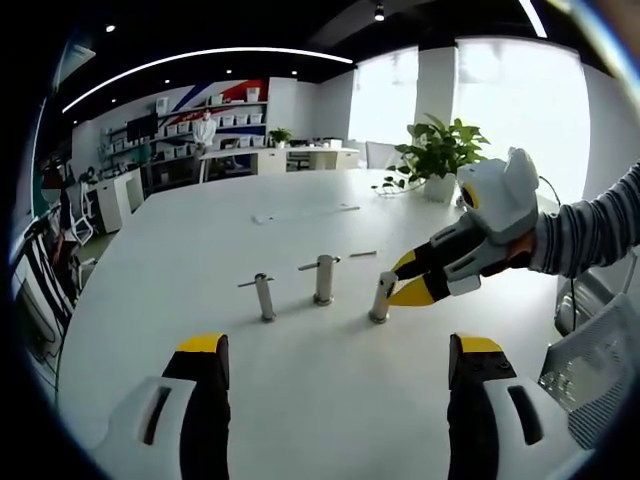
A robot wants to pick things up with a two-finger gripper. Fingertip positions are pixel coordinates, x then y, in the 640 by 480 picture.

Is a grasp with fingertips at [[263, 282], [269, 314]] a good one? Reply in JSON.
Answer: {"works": true}

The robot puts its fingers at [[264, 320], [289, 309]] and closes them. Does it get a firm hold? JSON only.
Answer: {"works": false, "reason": "misses"}

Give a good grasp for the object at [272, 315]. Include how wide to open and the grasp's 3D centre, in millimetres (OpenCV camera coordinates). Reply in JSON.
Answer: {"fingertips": [[249, 300], [279, 295]], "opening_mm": 35, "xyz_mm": [-76, 60, 221]}

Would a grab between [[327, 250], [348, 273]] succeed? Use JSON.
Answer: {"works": false, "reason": "misses"}

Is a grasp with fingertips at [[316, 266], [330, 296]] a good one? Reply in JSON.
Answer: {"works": true}

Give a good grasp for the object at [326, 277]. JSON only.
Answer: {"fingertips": [[307, 284], [341, 276]]}

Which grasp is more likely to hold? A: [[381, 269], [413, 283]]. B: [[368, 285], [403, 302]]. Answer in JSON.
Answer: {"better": "B", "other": "misses"}

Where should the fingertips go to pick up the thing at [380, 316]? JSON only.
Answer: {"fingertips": [[366, 304], [401, 293]]}

